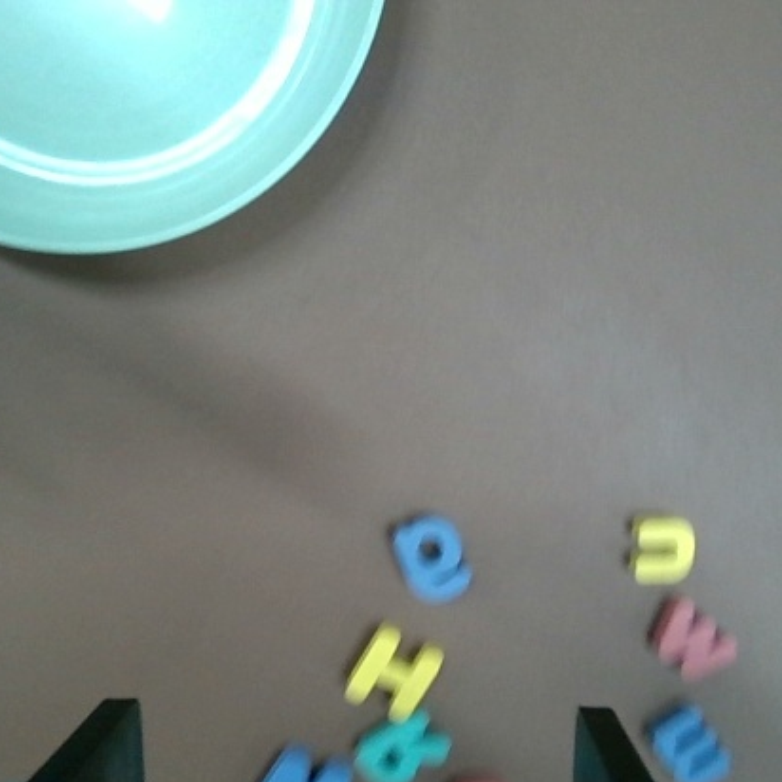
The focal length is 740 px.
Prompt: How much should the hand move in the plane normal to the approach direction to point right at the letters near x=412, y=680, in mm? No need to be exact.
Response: 13 mm right, then 37 mm down

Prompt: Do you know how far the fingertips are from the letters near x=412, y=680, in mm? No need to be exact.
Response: 136 mm

